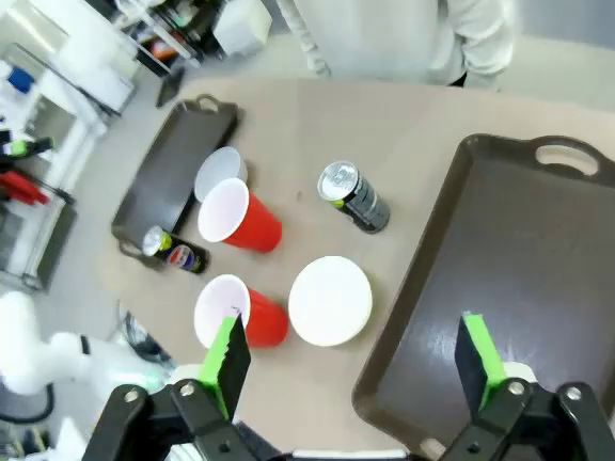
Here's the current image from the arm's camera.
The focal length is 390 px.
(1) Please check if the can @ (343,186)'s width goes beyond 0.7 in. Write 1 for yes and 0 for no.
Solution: 1
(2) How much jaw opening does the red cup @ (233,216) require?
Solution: 3.3 in.
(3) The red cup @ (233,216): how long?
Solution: 4.9 in.
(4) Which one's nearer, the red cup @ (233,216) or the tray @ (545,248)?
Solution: The tray.
